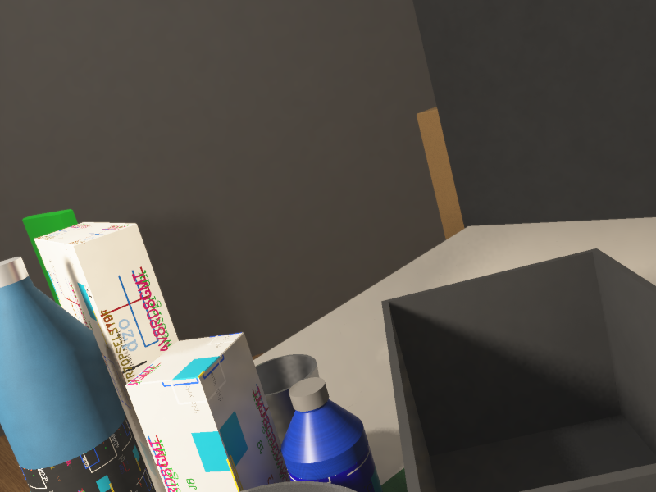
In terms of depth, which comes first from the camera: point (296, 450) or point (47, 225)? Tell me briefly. Point (296, 450), it seems.
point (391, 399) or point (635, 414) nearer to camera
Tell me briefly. That's point (635, 414).
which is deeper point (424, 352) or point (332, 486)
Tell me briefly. Point (424, 352), by depth.
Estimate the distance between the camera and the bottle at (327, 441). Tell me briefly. Depth: 462 mm.
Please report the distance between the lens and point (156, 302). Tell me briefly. Depth: 517 mm.
